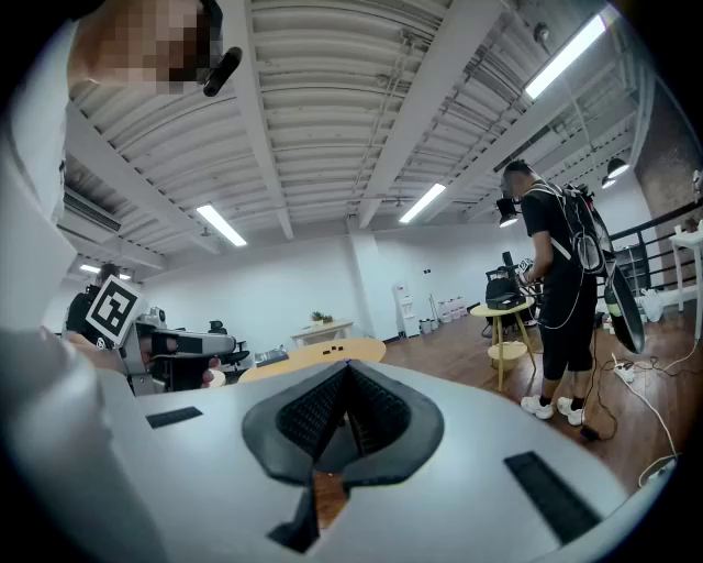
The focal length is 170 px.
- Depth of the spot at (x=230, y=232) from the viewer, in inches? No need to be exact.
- 79 in
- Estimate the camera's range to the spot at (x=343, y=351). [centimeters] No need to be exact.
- 112 cm
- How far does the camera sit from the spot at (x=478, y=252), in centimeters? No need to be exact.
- 455 cm
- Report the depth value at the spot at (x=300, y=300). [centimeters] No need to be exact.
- 336 cm
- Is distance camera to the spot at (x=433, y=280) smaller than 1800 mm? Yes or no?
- no
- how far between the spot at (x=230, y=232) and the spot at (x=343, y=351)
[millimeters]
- 2210 mm
